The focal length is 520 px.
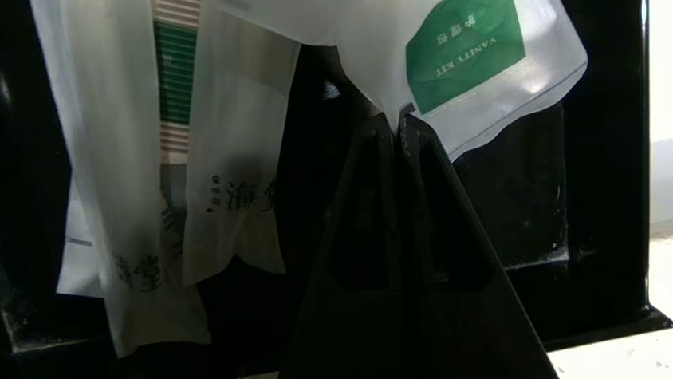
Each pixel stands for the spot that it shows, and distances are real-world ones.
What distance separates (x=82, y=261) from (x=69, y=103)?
0.178 ft

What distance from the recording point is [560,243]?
18.8cm

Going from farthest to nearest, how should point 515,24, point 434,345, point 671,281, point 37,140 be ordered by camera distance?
point 671,281, point 37,140, point 515,24, point 434,345

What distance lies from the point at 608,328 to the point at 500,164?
0.062 meters

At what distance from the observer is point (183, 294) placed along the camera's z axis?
0.517 feet

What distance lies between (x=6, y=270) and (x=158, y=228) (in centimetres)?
6.3

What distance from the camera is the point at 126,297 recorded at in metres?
0.151

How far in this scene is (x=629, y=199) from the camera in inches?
6.24

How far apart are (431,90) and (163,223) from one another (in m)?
0.085

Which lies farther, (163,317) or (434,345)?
(163,317)

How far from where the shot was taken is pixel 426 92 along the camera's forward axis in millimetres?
136

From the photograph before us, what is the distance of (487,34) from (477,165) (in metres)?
0.057

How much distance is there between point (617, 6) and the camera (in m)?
0.151

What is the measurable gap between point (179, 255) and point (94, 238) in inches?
0.94

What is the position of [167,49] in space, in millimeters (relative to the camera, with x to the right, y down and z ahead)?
(-48, -40, 146)

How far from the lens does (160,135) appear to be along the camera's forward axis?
149 millimetres

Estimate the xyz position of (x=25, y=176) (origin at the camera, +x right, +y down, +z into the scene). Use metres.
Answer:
(-0.099, -0.004, 0.167)

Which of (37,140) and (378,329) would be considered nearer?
(378,329)

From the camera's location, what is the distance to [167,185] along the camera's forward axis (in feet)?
0.499

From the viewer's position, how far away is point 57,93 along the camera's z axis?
0.143 m

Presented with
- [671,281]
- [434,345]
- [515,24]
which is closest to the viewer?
[434,345]

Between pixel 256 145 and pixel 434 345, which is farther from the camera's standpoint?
pixel 256 145

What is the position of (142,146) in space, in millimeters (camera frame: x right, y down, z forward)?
(-54, -12, 145)
